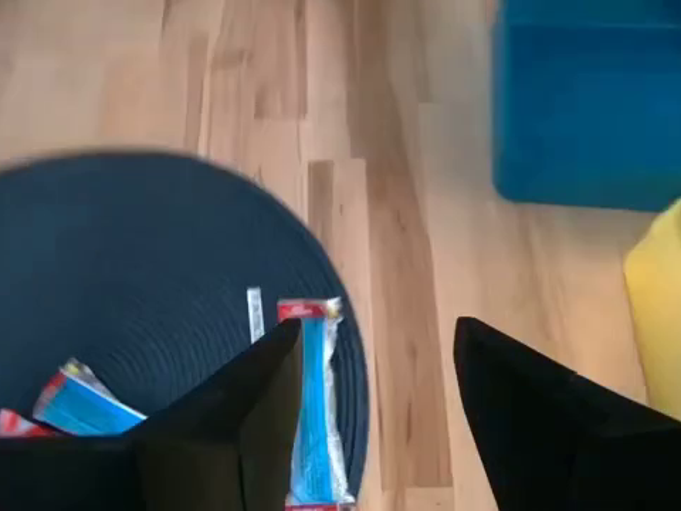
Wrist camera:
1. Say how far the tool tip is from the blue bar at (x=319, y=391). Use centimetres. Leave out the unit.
17.6
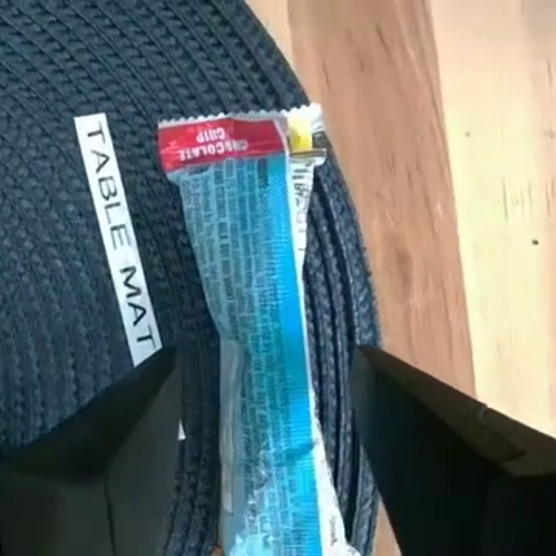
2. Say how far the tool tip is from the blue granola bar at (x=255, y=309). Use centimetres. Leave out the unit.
1.5
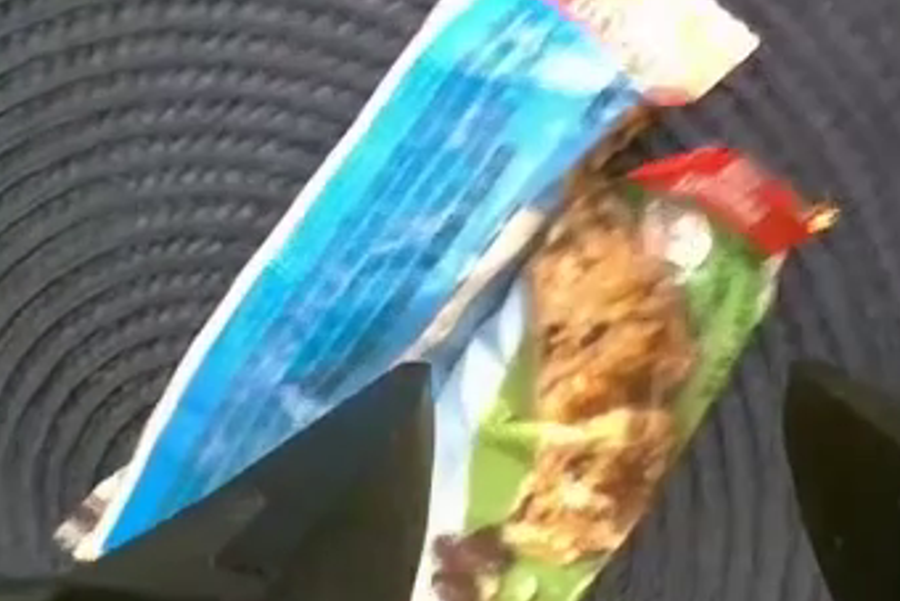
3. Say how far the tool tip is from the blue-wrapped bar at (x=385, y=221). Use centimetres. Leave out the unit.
3.7
